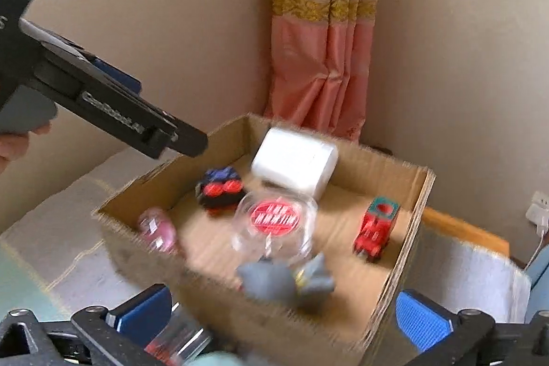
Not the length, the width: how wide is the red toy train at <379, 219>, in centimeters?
2.9 centimeters
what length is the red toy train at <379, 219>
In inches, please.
2.5 inches
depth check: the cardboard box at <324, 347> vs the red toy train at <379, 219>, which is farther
the red toy train
